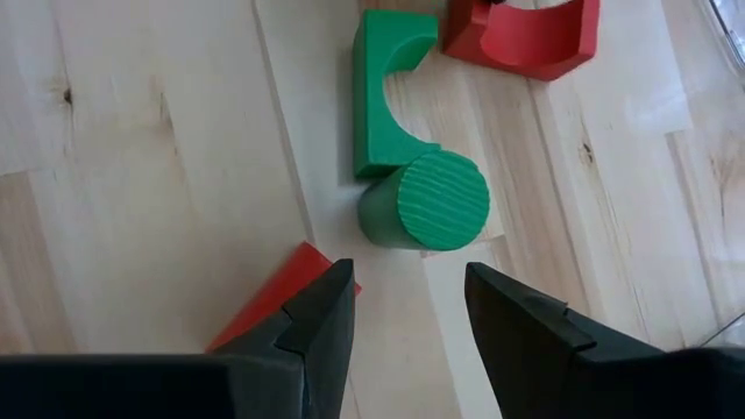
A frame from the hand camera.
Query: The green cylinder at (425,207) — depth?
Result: 4 in
